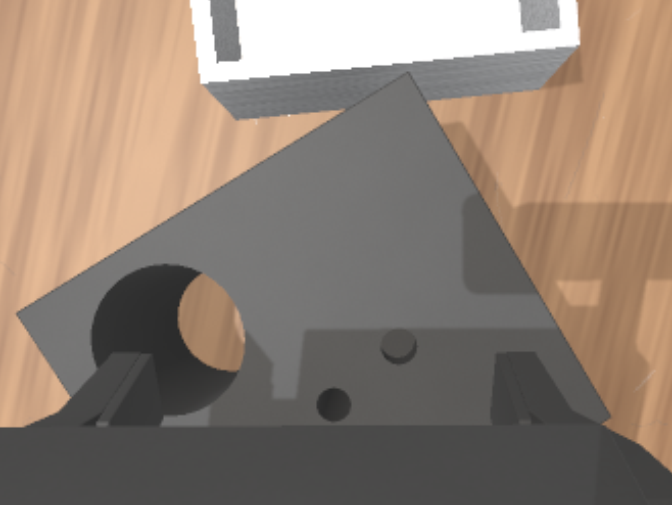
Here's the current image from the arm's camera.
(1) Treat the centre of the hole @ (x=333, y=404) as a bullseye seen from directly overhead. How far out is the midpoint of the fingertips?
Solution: 11 millimetres
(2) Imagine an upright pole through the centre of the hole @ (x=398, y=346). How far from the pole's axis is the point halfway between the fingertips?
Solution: 16 millimetres
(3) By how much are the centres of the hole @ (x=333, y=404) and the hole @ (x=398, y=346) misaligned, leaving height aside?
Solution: 22 millimetres
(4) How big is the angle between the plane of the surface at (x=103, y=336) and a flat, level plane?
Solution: 90°
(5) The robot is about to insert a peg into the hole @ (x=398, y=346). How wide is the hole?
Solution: 9 millimetres
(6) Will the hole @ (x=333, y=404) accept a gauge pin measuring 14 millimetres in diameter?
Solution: No
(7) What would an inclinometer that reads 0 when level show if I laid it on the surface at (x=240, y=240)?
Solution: 0°
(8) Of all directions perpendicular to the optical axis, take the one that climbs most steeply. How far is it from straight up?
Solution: 86°
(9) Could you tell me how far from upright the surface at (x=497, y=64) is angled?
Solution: 0°
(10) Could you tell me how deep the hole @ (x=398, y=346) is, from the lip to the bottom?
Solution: 12 millimetres
